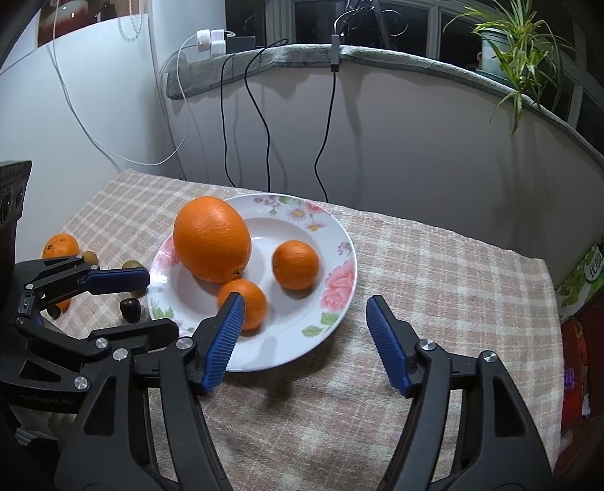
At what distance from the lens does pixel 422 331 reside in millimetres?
163

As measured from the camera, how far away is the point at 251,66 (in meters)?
0.333

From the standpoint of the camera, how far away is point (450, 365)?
0.197 ft

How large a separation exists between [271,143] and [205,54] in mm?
303

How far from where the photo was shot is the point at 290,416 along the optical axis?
122 millimetres

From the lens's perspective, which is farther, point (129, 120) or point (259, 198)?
point (129, 120)

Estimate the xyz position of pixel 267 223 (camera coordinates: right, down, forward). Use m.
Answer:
(-0.037, -0.015, 0.234)

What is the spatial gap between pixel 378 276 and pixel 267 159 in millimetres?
374

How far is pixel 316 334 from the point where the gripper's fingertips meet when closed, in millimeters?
26

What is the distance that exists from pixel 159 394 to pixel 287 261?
0.152 meters

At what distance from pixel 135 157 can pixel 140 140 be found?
4.5cm

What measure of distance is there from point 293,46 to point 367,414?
1.570ft

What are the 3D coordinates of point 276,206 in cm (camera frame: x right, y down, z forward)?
(-2.9, -3.4, 23.8)

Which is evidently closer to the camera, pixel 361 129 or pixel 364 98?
pixel 364 98

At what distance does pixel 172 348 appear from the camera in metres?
0.068

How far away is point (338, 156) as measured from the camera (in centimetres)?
42.0

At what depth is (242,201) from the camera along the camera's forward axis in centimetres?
24.1

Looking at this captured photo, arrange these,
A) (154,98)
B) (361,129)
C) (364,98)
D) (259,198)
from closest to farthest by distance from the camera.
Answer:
(259,198) → (364,98) → (361,129) → (154,98)

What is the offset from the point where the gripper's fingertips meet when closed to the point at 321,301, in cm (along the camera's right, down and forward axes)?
(1.2, 0.9, 3.6)

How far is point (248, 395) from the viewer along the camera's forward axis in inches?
5.23

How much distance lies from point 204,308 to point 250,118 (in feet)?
1.286

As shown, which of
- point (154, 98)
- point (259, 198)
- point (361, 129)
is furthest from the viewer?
point (154, 98)

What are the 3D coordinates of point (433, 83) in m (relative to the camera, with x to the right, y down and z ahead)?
(0.200, -0.240, 0.259)

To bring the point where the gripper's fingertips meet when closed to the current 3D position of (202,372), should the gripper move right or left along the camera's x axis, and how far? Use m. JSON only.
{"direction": "left", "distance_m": 0.035}

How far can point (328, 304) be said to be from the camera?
15.9 cm

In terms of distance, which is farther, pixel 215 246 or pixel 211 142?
pixel 211 142

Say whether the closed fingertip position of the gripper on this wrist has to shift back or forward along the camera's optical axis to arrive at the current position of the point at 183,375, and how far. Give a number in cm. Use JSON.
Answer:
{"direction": "back", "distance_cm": 7.3}
